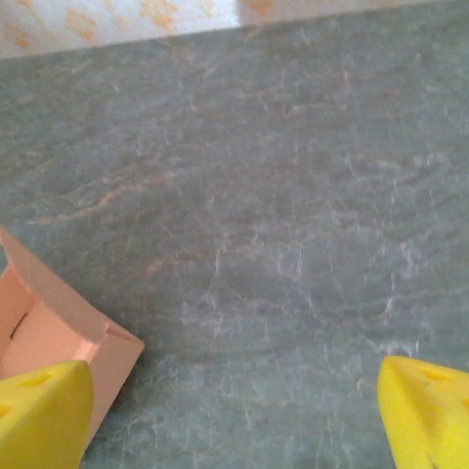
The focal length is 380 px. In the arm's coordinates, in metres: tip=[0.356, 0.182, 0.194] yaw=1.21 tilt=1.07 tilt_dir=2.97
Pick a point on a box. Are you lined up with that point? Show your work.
Box: pixel (31, 332)
Spot straight below the gripper: (326, 438)
Offset right in the picture ≈ -0.240 m
Offset up in the picture ≈ 0.086 m
Picture right, in the arm's axes = (cos(yaw), sin(yaw)) = (cos(1.21), sin(1.21)) = (0.353, 0.936)
Picture up, in the arm's axes = (-sin(yaw), cos(yaw)) = (-0.936, 0.353)
Move = offset right × picture right + offset up × picture up = -0.240 × (0.353, 0.936) + 0.086 × (-0.936, 0.353) = (-0.165, -0.194) m
New position = tip + move = (0.356, 0.182) + (-0.165, -0.194) = (0.191, -0.012) m
Distance to move = √((-0.165)² + (-0.194)²) = 0.255 m
Lined up (within 0.02 m)? 0.255 ≥ 0.02, so no
